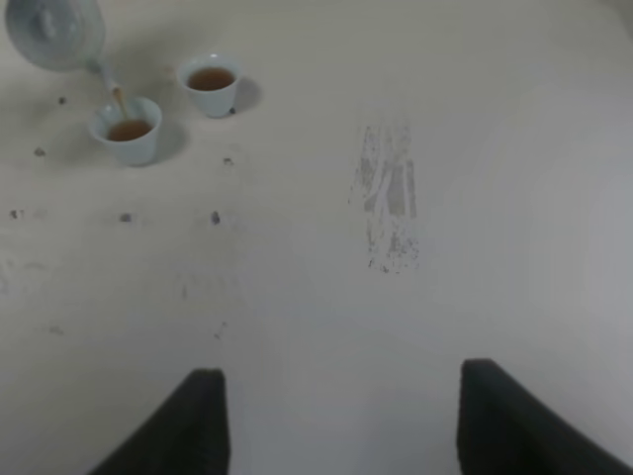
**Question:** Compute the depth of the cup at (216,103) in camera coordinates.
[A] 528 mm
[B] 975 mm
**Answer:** A

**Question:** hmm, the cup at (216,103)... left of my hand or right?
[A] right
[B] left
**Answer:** B

